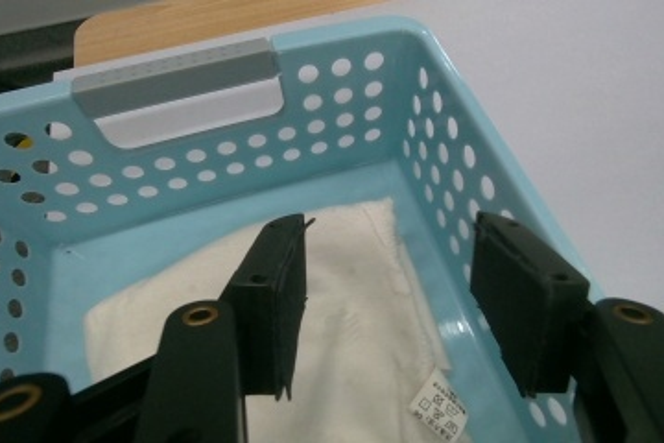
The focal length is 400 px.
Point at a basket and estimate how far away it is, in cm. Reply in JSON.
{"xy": [83, 211], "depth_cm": 19.8}
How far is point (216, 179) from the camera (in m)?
0.210
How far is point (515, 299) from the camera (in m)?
0.081
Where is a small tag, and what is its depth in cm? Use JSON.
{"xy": [436, 407], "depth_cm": 14.6}
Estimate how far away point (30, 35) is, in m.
1.146
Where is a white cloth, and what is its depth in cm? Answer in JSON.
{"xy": [369, 353], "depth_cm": 15.6}
